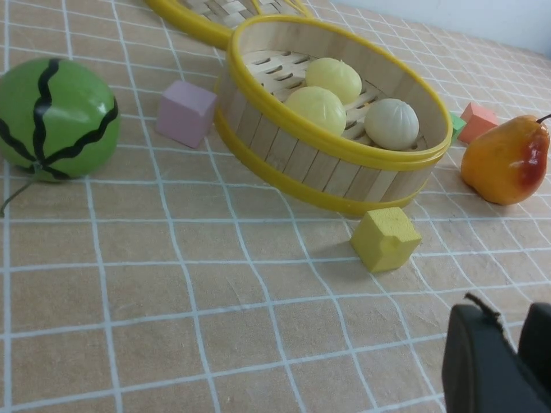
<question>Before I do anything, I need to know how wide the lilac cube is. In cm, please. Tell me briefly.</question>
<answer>Around 4.4 cm across.</answer>
